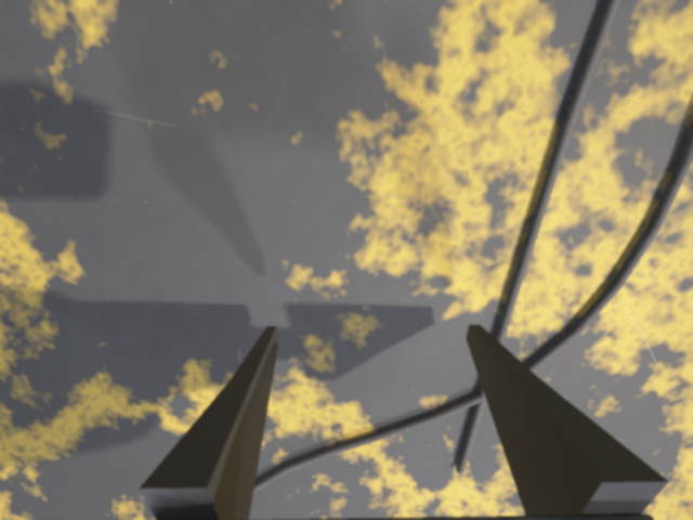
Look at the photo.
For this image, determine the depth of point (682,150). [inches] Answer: 4.1 inches
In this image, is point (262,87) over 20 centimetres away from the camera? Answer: Nope
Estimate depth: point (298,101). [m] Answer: 0.105 metres
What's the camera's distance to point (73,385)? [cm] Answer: 13.8 centimetres
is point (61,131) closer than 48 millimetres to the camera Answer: Nope
